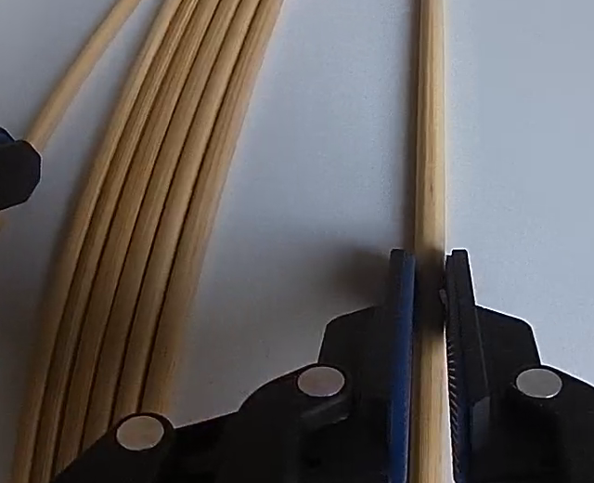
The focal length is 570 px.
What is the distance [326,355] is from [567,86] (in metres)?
0.096

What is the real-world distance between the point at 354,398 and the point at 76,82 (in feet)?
0.450

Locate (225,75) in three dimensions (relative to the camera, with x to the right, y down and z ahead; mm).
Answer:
(-21, -44, 152)

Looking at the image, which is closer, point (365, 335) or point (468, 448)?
point (468, 448)

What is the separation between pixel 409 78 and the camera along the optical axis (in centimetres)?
14.3

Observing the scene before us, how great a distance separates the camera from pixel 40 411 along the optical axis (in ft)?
0.444

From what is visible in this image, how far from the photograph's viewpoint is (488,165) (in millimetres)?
132

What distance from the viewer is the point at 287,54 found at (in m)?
0.154

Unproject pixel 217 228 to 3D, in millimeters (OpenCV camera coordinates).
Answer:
(-20, -3, 143)

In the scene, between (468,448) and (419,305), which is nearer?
(468,448)

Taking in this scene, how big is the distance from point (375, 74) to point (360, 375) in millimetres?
89

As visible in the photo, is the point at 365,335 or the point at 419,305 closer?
the point at 365,335

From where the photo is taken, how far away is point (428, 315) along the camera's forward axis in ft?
0.405

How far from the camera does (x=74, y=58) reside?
0.566 ft

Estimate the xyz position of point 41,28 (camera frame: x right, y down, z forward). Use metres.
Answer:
(-0.096, -0.070, 0.181)

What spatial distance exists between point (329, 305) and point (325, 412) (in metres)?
0.056

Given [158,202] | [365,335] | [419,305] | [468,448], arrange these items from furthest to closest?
1. [158,202]
2. [419,305]
3. [365,335]
4. [468,448]

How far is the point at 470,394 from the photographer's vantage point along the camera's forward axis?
7.7 cm

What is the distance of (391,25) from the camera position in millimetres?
149

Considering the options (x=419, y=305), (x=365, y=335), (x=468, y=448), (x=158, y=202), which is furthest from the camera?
(x=158, y=202)

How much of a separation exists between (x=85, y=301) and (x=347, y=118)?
8.4cm

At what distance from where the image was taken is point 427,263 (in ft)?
0.414

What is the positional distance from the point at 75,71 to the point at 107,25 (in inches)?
0.72
